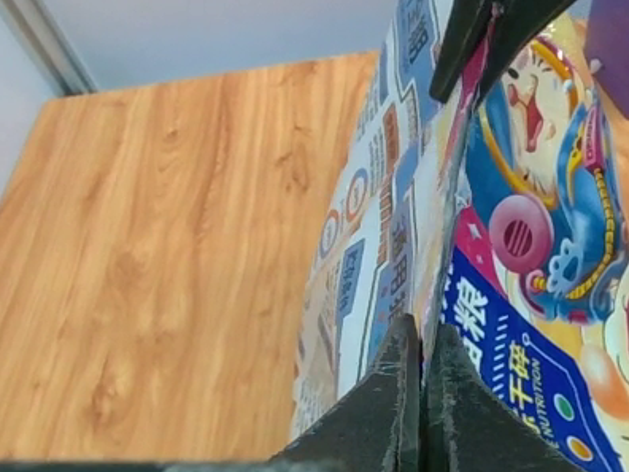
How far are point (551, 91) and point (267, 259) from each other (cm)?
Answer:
Approximately 30.2 cm
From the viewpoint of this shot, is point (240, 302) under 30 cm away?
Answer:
No
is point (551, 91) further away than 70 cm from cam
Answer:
No
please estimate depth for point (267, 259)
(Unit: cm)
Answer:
Approximately 54.8 cm
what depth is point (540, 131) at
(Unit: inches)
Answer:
Approximately 11.3 in
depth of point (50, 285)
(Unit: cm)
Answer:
Approximately 59.0 cm
